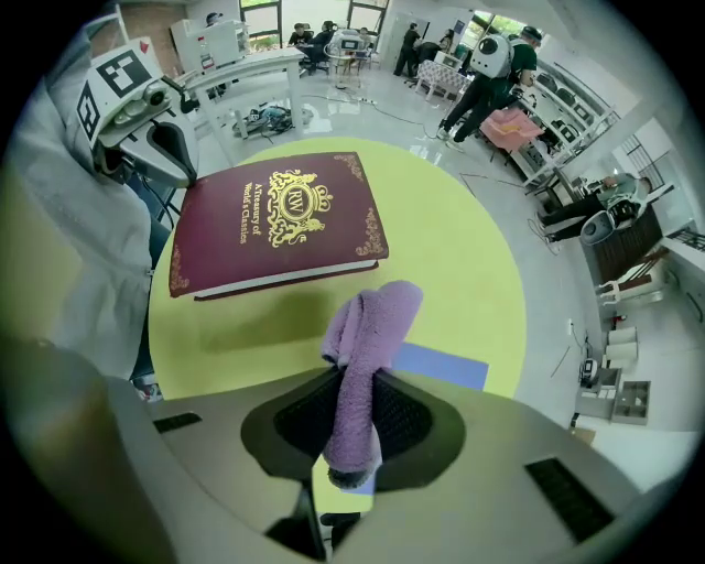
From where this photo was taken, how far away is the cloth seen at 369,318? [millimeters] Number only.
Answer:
103
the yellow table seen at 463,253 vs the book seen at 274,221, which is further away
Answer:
yellow table
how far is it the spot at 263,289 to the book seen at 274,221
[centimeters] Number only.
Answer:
7.6
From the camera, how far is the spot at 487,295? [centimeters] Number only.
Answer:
21.2
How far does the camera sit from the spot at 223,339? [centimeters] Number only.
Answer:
15.2
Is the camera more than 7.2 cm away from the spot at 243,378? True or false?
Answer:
True
